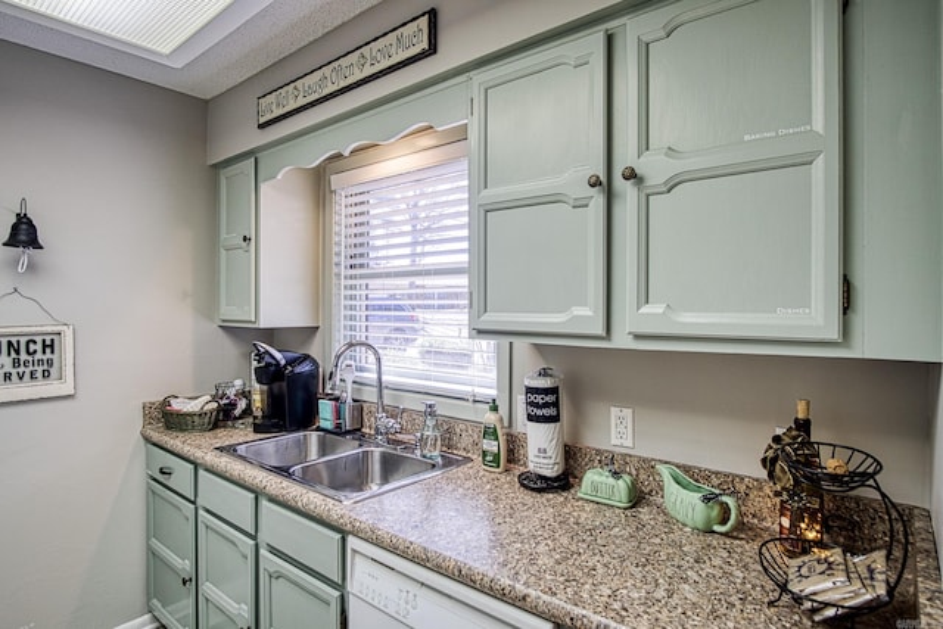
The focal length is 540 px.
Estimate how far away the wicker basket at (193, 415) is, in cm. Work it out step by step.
Endpoints: (161, 414), (219, 412)
True size ≈ 25.2 cm
Size in the image = sqrt((219 - 161)^2 + (414 - 412)^2) = 58 px
Depth = focal length * true size / size in the image = 540 * 25.2 / 58 = 234.6 cm
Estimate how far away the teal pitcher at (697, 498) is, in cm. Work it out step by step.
Endpoints: (656, 468), (740, 512)
True size ≈ 22.4 cm
Size in the image = sqrt((740 - 656)^2 + (512 - 468)^2) = 95 px
Depth = focal length * true size / size in the image = 540 * 22.4 / 95 = 127.3 cm
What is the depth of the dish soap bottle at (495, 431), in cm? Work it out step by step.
Endpoints: (494, 399), (493, 471)
True size ≈ 23.2 cm
Size in the image = sqrt((494 - 493)^2 + (471 - 399)^2) = 72 px
Depth = focal length * true size / size in the image = 540 * 23.2 / 72 = 174.0 cm
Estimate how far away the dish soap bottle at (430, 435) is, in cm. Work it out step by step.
Endpoints: (430, 401), (429, 459)
True size ≈ 20.5 cm
Size in the image = sqrt((430 - 429)^2 + (459 - 401)^2) = 58 px
Depth = focal length * true size / size in the image = 540 * 20.5 / 58 = 190.9 cm
